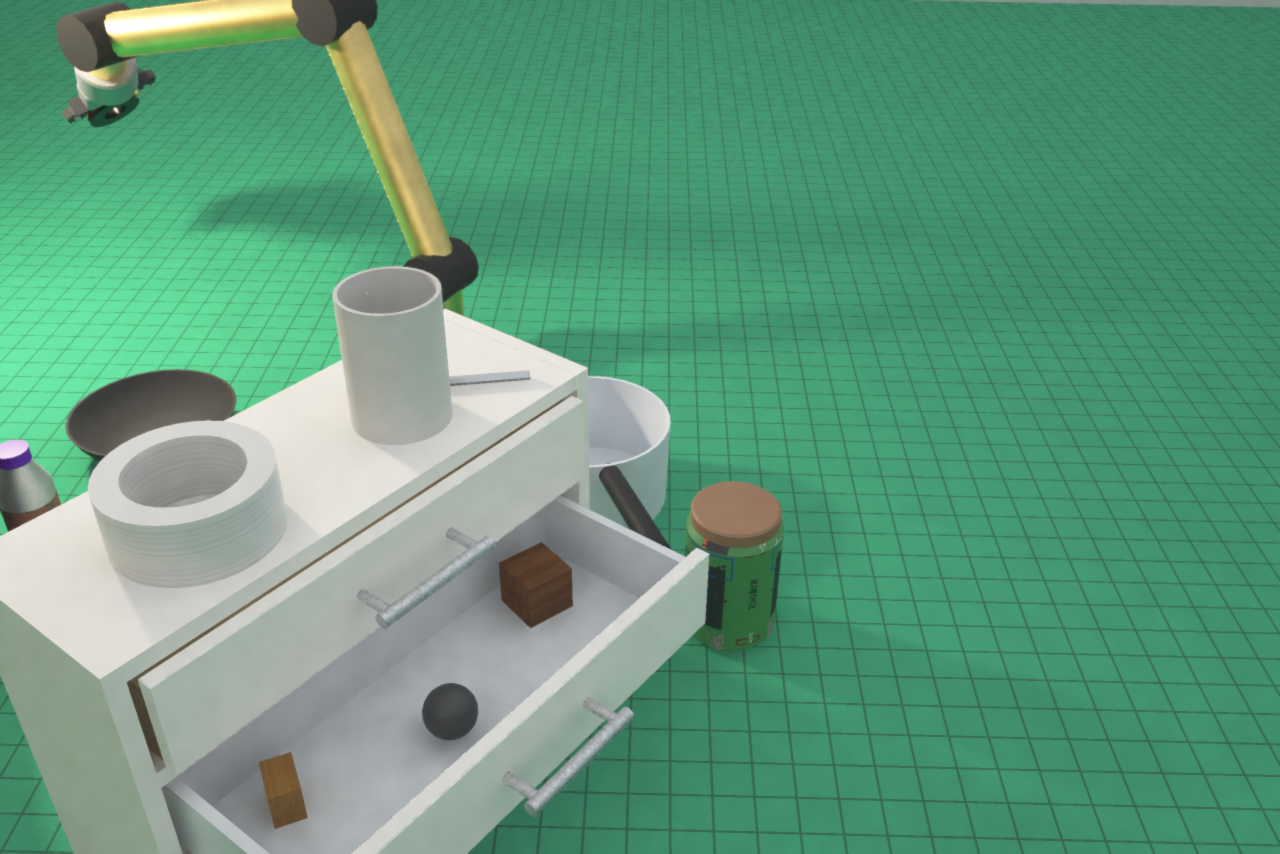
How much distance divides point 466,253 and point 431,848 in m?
0.857

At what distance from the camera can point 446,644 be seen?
0.918m

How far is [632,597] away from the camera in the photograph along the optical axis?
0.966 metres

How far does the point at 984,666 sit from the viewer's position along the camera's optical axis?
1.054 m

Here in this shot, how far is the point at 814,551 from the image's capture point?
1.184 meters

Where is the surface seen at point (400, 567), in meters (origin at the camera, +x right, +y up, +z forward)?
(-0.164, -0.096, 0.802)

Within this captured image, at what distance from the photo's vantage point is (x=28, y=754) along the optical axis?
95.6 centimetres

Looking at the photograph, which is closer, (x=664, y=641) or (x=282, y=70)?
(x=664, y=641)

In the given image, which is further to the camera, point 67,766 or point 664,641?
point 664,641

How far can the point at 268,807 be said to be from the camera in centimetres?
78.8

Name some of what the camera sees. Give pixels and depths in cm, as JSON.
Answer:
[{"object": "ball", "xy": [450, 711], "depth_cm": 81.5}, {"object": "block", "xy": [536, 584], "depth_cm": 91.5}]

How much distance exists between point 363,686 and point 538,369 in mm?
275

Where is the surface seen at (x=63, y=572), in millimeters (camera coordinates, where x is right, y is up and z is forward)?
(-353, -89, 714)

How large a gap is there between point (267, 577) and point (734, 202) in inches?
52.83

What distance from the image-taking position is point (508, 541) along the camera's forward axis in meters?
0.964

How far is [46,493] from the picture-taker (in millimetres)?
1096

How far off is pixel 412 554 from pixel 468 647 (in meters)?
0.139

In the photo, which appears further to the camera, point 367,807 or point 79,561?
point 367,807
